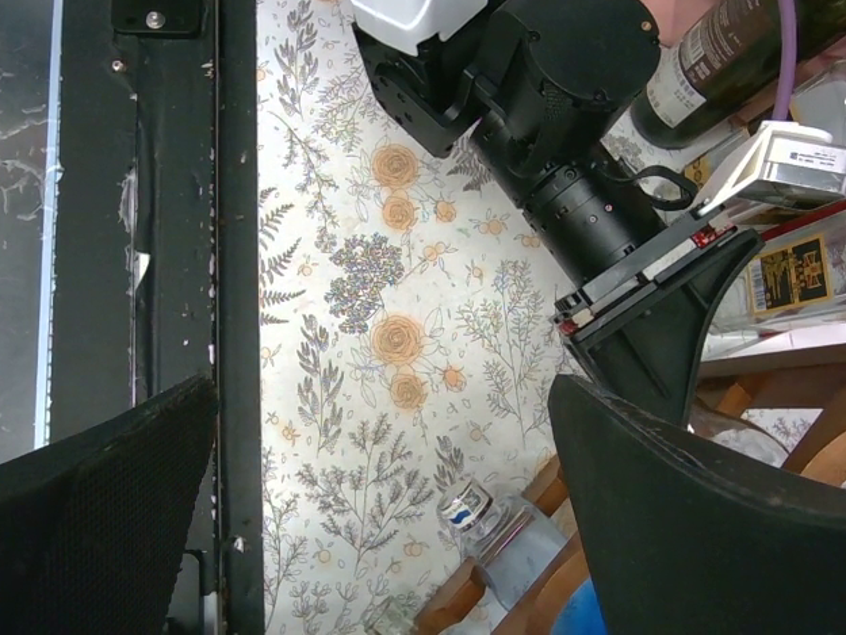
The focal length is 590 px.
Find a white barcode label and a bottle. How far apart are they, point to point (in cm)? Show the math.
White barcode label: pixel (760, 299), depth ≈ 43.5 cm
Bottle: pixel (512, 539), depth ≈ 37.0 cm
Offset in the image plane ≈ 25.2 cm
Depth offset = 43.5 - 37.0 = 6.5 cm
Distance = √(offset in the image plane² + depth offset²) = √(25.2² + 6.5²) = 26.0 cm
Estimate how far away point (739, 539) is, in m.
0.071
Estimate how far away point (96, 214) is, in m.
0.457
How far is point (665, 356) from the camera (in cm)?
29.6
